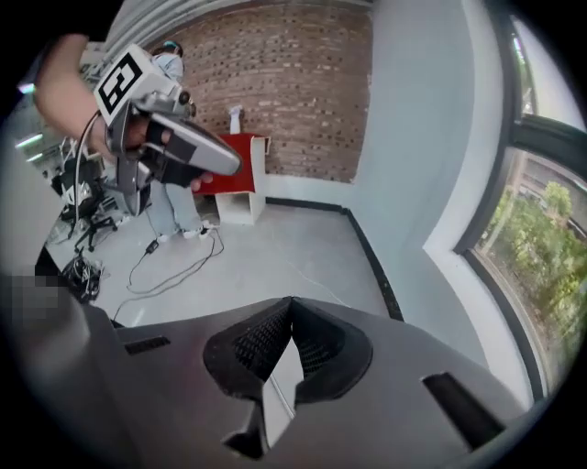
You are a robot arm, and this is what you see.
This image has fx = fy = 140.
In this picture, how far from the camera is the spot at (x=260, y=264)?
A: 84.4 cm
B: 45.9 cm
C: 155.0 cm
A: 84.4 cm
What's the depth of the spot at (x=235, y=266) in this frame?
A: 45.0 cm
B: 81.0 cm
B: 81.0 cm
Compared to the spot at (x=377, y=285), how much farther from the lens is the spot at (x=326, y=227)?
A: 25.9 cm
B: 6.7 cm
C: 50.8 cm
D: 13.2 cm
C: 50.8 cm
